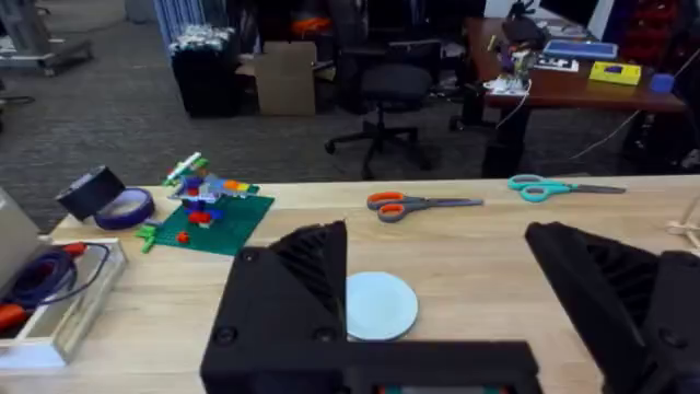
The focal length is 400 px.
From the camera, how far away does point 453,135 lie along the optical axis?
9.759 feet

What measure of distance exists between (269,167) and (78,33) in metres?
5.029

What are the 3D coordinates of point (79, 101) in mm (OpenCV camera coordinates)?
(-2506, -936, 3731)

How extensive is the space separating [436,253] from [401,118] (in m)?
2.752

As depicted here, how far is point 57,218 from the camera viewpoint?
2.239m

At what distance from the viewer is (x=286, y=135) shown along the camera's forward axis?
3.040 meters

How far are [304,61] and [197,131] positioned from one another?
997 mm

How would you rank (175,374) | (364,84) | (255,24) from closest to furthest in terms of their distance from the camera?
(175,374)
(364,84)
(255,24)

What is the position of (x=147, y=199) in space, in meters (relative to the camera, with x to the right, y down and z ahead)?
(-0.354, -0.003, 0.707)

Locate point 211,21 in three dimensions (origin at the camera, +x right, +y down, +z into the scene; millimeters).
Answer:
(-1215, -1615, 3582)

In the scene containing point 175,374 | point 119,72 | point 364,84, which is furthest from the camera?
point 119,72

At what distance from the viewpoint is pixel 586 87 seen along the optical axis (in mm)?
1548

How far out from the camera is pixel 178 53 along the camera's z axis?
9.935 ft

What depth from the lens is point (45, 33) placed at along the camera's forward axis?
4624 mm

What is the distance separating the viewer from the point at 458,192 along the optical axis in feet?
2.484

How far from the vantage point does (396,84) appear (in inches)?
91.21

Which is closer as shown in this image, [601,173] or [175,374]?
[175,374]

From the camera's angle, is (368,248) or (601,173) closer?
(368,248)

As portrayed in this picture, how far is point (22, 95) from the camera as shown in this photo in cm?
387.3

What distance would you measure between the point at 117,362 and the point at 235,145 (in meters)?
2.584

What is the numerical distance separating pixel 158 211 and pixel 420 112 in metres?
2.893

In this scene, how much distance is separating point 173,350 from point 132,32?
22.547 ft

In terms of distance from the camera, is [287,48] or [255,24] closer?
[287,48]
